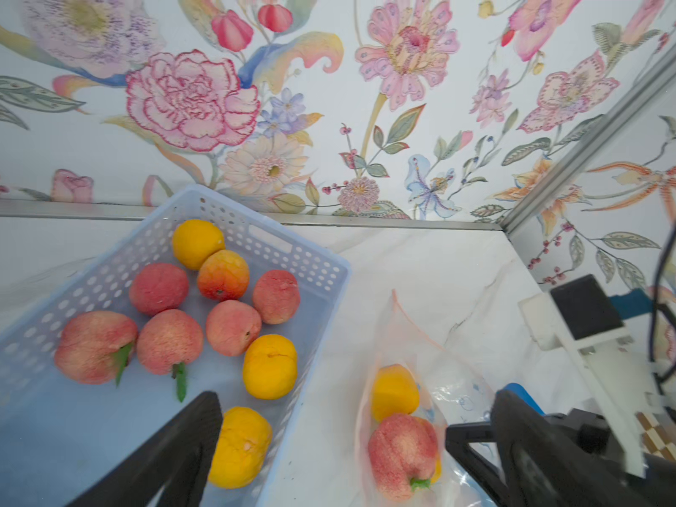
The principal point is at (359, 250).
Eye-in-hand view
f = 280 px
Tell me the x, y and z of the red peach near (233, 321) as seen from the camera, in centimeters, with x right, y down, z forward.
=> (-14.1, 7.9, 32.3)
